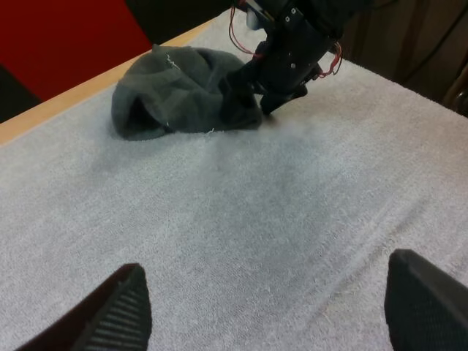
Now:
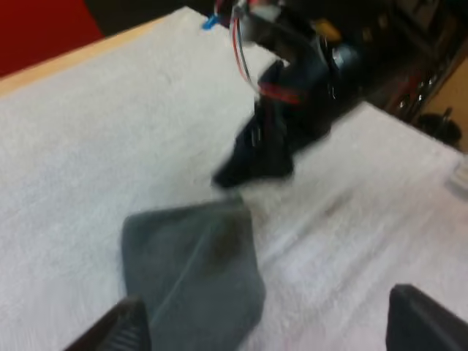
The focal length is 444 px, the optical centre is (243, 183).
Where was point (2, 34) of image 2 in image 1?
[53, 53]
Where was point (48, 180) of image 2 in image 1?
[109, 202]
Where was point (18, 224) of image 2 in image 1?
[82, 250]
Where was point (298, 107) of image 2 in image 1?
moved
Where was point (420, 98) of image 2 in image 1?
out of view
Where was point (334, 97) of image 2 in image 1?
moved
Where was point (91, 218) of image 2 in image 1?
[154, 240]
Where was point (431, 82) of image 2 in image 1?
out of view
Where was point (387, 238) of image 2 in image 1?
out of view
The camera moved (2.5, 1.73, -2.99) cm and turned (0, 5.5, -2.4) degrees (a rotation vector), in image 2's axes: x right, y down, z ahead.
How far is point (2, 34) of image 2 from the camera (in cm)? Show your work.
Match in image 1: (53, 53)
Lens distortion: small
Corrected for the turn = (53, 53) rotated by (0, -5.5, 2.4) degrees = (6, 38)
Parallax in x = 6 - 2 = 4 px, too small to triangulate
Depth by eye: about 83.4 cm
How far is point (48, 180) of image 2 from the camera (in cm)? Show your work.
Match in image 1: (109, 202)
Lens distortion: small
Corrected for the turn = (109, 202) rotated by (0, -5.5, 2.4) degrees = (60, 196)
Parallax in y = 196 - 180 = 16 px
Pixels from centre = 196 - 183 = 13 px
Depth = (focal length * move down - pixels from centre * move ahead) / parallax = (444 * 1.73 - 13 * (-2.99)) / 16 = (768.12 - (-38.87)) / 16 = 806.99 / 16 = 50.4 cm
